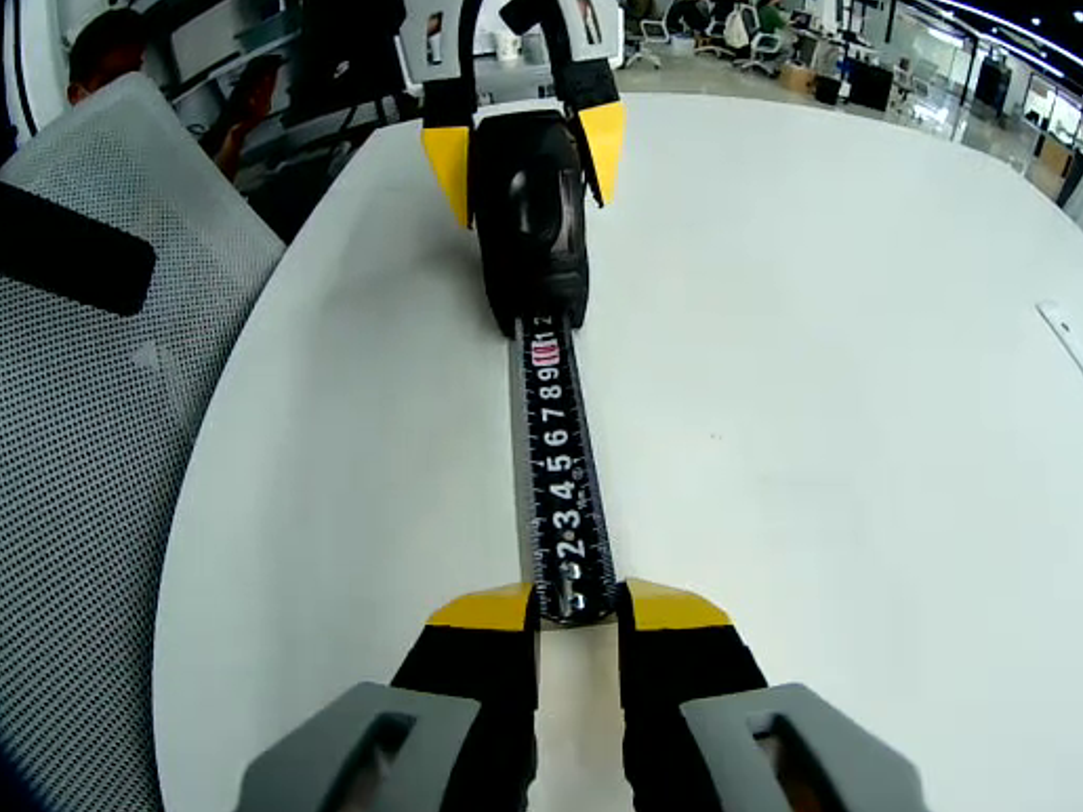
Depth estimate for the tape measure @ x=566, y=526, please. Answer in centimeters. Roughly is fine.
13 centimeters
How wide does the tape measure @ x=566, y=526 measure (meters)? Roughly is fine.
0.02 meters
